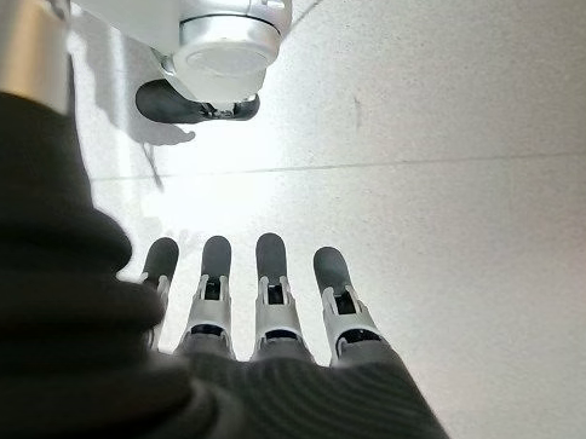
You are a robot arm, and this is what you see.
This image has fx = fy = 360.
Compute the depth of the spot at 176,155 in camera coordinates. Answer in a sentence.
The camera sees the spot at 176,155 at a depth of 0.466m.
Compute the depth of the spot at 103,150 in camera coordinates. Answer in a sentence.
The camera sees the spot at 103,150 at a depth of 0.446m.
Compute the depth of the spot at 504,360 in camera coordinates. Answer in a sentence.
The camera sees the spot at 504,360 at a depth of 0.627m.
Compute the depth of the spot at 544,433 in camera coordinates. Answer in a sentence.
The camera sees the spot at 544,433 at a depth of 0.671m.
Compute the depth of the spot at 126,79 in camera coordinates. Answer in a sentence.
The camera sees the spot at 126,79 at a depth of 0.431m.
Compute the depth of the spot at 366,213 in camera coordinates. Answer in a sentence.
The camera sees the spot at 366,213 at a depth of 0.536m.
